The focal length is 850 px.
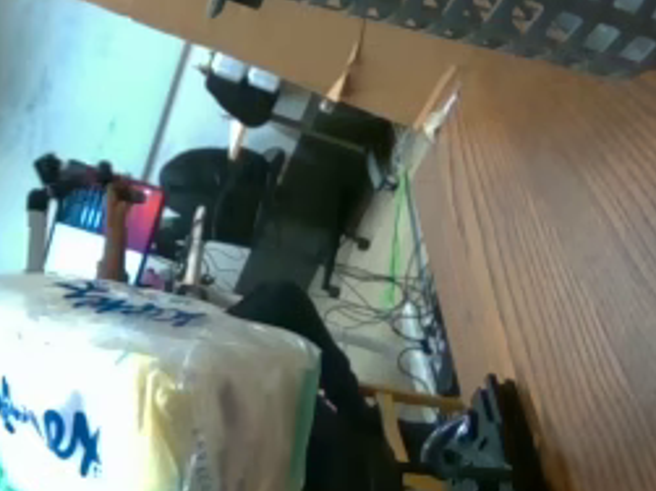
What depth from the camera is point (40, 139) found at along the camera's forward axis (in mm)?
4513

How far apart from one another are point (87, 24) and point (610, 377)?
4.30m

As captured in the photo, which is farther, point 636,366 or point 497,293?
point 497,293

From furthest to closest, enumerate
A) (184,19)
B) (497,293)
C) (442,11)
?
1. (184,19)
2. (497,293)
3. (442,11)

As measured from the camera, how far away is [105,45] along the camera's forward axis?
445.2 centimetres

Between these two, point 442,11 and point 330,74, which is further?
point 330,74

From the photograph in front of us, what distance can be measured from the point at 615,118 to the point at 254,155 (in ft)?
13.12

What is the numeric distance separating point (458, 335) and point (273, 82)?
867mm

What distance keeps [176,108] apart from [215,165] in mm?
486

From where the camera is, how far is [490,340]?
2.149ft

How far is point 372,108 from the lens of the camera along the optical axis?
0.95 meters

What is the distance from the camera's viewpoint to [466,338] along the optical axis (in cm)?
69.5

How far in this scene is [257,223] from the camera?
4.42m

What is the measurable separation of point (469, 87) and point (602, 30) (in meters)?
0.42

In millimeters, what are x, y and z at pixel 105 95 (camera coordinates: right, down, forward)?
(-1210, -815, 4548)

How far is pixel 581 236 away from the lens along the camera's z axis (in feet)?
1.93

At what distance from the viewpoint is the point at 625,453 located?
46.5 cm

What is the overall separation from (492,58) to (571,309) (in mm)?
371

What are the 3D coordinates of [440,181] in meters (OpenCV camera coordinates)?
(0.109, -0.063, 0.886)

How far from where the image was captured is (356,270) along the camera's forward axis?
4269 mm

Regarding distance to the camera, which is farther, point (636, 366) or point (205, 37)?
point (205, 37)

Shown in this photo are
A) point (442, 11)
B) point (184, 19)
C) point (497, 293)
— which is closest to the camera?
point (442, 11)

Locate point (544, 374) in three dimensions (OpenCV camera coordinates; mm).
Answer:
(137, 85, 568)
